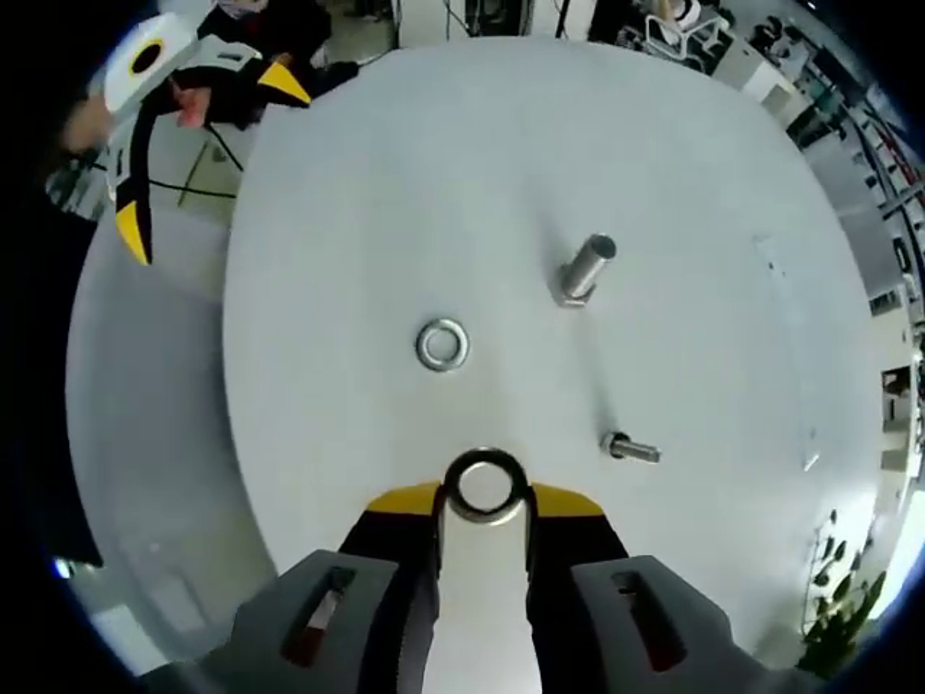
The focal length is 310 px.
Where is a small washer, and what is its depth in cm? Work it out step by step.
Pixel: (438, 326)
Edges: (442, 318), (442, 372)
Span in pixels = 372 - 318 = 54 px
True span ~ 3.8 cm
Depth = focal length * true span / span in pixels = 310 * 3.8 / 54 = 21.8 cm
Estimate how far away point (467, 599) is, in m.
0.181
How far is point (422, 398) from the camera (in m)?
0.207
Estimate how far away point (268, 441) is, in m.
0.201
